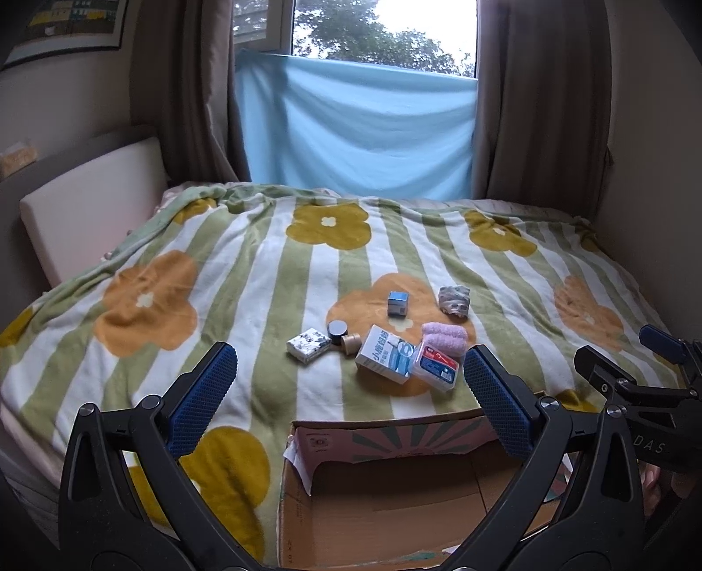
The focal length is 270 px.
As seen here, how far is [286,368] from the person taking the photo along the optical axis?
394 mm

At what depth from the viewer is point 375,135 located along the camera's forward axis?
43.03 inches

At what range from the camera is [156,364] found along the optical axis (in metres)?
0.368

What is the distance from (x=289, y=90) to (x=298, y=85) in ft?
0.146

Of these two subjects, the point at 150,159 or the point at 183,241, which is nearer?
the point at 183,241

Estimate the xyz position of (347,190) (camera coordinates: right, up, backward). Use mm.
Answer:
(-24, 359, -1235)

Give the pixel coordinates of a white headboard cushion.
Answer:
(88,202)

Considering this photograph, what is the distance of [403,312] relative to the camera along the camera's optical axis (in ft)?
1.671

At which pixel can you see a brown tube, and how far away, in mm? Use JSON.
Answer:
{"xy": [351, 343], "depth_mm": 428}

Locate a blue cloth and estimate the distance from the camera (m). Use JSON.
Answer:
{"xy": [356, 128], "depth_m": 1.076}

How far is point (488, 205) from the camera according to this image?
982 mm

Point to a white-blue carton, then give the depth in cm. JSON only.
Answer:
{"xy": [385, 360], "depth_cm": 38.6}

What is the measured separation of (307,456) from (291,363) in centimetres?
16.8

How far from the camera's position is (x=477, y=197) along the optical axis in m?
1.104

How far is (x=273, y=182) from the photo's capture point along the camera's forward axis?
3.959 ft

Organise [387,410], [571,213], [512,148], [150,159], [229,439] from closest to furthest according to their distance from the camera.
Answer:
[229,439] < [387,410] < [150,159] < [512,148] < [571,213]

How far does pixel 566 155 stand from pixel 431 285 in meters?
1.034

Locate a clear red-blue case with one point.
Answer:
(435, 366)

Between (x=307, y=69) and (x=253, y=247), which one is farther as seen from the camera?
(x=307, y=69)

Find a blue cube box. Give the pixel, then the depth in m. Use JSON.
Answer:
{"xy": [397, 303], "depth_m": 0.507}

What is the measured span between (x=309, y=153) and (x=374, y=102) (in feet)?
1.237

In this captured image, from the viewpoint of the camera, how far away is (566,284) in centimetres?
57.9

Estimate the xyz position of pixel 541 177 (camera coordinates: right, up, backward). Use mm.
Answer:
(866, 412, -965)
